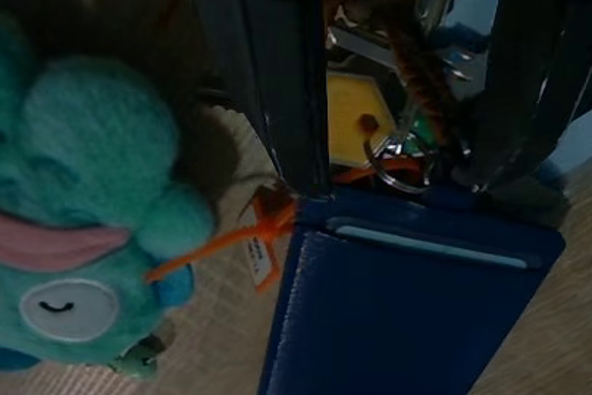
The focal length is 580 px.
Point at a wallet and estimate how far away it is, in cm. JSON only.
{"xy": [395, 322], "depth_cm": 16.8}
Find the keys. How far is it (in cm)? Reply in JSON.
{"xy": [390, 121], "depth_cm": 13.4}
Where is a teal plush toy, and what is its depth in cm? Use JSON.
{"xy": [44, 209], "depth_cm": 12.7}
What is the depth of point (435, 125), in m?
0.127
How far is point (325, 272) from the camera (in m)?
0.156
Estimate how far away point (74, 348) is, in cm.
15.8
